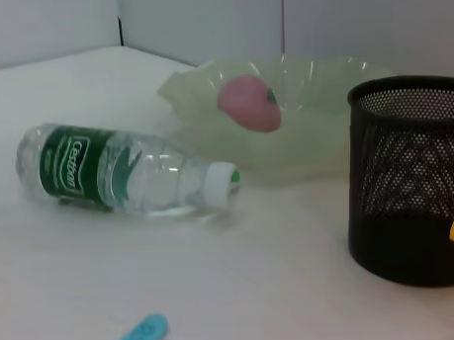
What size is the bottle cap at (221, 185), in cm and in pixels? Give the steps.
Real size ≈ 3.3 cm
Edge pixels: (215, 208), (227, 163)
Apparent size = sqrt((227 - 215)^2 + (208 - 163)^2) = 47 px
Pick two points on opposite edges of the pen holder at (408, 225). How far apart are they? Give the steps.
Real size ≈ 12.9 cm
Edge pixels: (401, 77), (401, 283)
Apparent size = 283 - 77 = 206 px
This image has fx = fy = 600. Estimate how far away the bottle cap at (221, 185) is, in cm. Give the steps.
Distance from the camera = focal length * real size / apparent size = 600 * 3.3 / 47 = 42.1 cm
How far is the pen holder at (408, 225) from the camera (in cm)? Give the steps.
Distance from the camera = focal length * real size / apparent size = 600 * 12.9 / 206 = 37.6 cm
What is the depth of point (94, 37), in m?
1.007
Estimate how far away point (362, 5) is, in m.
0.582
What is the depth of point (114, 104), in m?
0.729
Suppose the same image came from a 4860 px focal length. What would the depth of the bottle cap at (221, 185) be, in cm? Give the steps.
Distance from the camera = focal length * real size / apparent size = 4860 * 3.3 / 47 = 341.2 cm
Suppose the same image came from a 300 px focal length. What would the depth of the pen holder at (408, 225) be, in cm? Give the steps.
Distance from the camera = focal length * real size / apparent size = 300 * 12.9 / 206 = 18.8 cm
